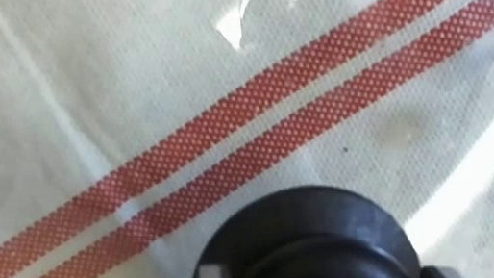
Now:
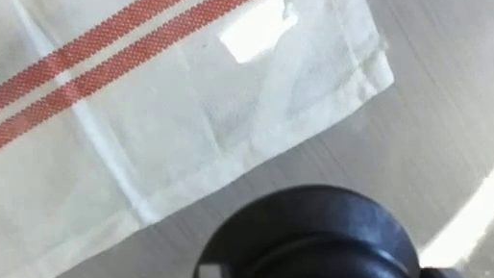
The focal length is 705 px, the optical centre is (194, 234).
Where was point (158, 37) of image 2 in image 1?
[274, 141]
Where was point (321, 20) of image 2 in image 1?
out of view
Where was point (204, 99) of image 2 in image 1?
hidden
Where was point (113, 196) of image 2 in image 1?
out of view
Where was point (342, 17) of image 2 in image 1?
out of view
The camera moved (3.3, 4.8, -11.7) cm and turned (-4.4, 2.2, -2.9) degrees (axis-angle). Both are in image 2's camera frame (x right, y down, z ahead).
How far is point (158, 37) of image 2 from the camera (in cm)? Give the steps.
Same point in image 1: (274, 141)
Lens distortion: small
Corrected for the turn = (274, 141) rotated by (4.4, -2.2, 2.9) degrees = (254, 89)
Shift in x = 254 − 158 = 96 px
Pixels from centre = 254 − 194 = 60 px
Depth = (focal length × move right − pixels from centre × move ahead) / shift = (705 × 3.3 − 60 × (-11.7)) / 96 = (2326.5 − (-702)) / 96 = 3028.5 / 96 = 31.5 cm
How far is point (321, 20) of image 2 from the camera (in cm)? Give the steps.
Same point in image 1: out of view, so can't triangulate
Depth ≈ 31.7 cm
